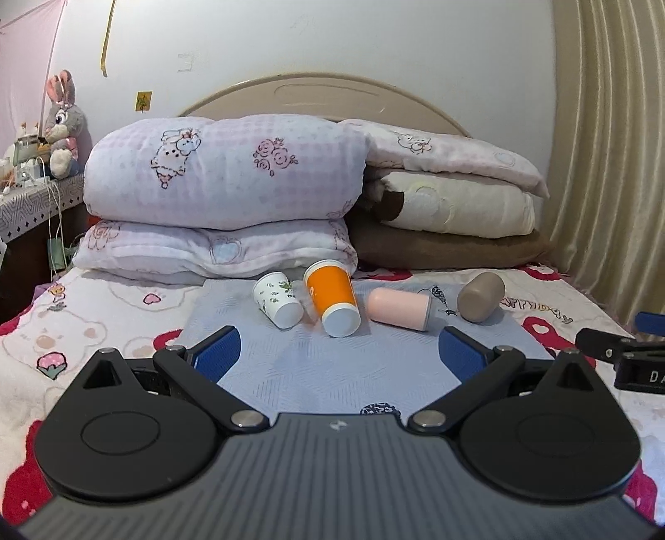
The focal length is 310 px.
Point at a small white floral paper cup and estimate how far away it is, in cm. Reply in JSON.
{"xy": [278, 301], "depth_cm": 47.9}
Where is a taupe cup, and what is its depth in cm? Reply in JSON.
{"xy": [481, 296], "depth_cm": 51.6}
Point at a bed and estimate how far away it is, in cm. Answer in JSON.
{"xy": [104, 332], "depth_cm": 41.5}
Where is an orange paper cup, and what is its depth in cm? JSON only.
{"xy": [332, 298], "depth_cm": 48.9}
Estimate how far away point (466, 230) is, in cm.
78.5
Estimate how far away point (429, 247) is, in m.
0.78
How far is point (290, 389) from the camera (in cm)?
36.5
